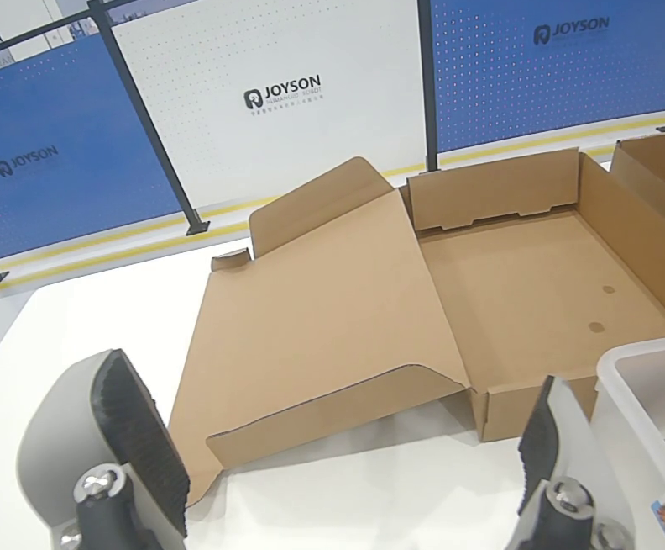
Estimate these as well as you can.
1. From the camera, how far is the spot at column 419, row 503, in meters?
Depth: 0.264 m.
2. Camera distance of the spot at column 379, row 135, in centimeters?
The camera is 243.3 cm from the spot at column 379, row 135.
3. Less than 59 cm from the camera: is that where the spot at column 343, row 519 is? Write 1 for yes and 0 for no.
1
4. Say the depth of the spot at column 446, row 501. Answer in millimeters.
The depth is 262 mm.
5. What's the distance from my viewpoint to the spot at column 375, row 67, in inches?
It's roughly 87.8 in from the lens.
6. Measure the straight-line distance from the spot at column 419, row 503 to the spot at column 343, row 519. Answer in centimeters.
I'd say 5.6 cm.
